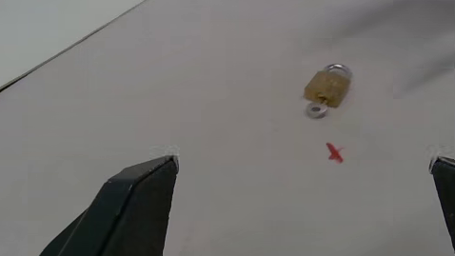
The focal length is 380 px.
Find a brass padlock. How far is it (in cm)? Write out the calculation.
Location: (326, 88)
Opposite edges: (311, 79), (347, 89)
Span in the image = √((347 − 311)² + (89 − 79)²) = 37 px
Actual span ≈ 2.6 cm
Depth = focal length × actual span ÷ span in the image = 380 × 2.6 ÷ 37 = 26.7 cm
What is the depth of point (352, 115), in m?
0.248
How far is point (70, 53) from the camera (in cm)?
31.1
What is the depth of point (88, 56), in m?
0.307
